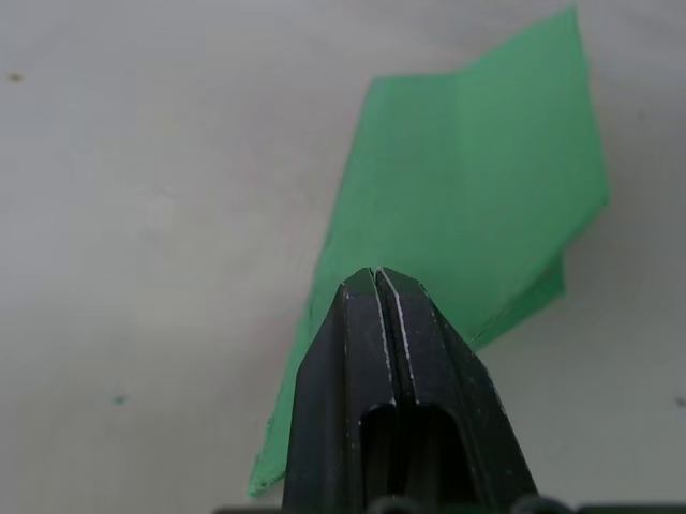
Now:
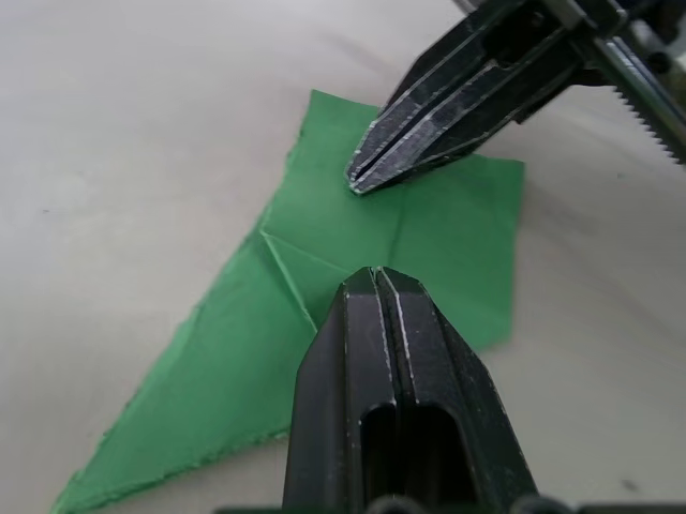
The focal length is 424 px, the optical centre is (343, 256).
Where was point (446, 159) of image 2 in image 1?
moved
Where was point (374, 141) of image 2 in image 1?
moved
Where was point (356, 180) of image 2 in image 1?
moved
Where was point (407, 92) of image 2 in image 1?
moved
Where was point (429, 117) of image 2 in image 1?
moved
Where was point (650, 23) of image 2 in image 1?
out of view
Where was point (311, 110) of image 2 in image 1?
moved
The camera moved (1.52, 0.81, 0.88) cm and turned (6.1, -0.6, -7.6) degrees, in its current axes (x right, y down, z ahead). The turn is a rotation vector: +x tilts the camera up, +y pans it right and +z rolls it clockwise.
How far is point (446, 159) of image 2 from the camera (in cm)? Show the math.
In image 1: it moved, so can't triangulate
Estimated depth ≈ 11.5 cm
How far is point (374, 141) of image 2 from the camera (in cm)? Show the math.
In image 1: it moved, so can't triangulate
Estimated depth ≈ 11.5 cm
